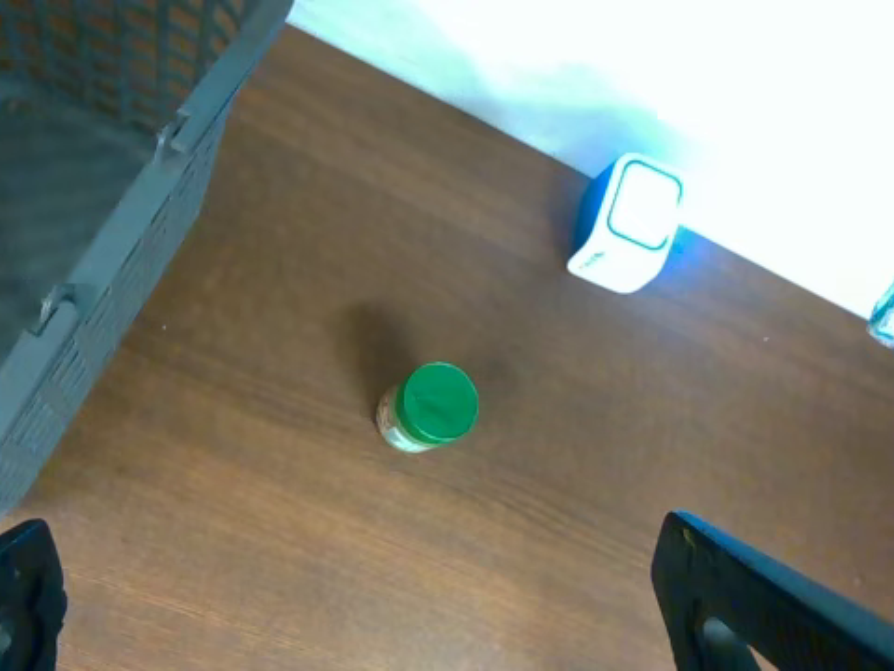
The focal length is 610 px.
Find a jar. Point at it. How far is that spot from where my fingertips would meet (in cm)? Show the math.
Where the fingertips would meet: pixel (356, 551), depth ~ 9.5 cm
Jar: pixel (427, 410), depth ~ 49.0 cm
Forward = object depth - fingertip depth = 49.0 - 9.5 = 39.5 cm
Right of the fingertips ~ 5.3 cm
Down from the fingertips ~ 2.6 cm
Distance = sqrt(forward**2 + right**2 + down**2) = sqrt(39.5**2 + 5.3**2 + 2.6**2) = 39.9 cm
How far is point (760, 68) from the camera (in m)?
0.567
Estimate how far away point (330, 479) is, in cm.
54.6
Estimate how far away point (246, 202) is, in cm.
60.8
